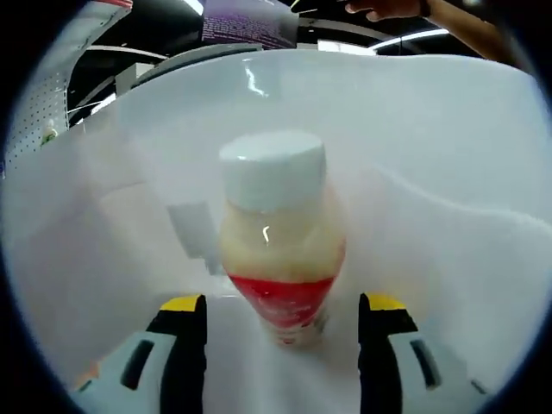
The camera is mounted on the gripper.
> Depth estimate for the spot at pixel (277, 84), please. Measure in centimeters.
around 9.0 cm
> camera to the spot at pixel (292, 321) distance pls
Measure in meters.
around 0.092 m
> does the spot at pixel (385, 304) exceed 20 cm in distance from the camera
nope
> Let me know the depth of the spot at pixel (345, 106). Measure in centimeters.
around 9.2 cm
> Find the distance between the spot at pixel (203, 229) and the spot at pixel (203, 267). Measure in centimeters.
around 4.9 cm
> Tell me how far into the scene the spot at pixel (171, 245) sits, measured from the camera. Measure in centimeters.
around 14.5 cm
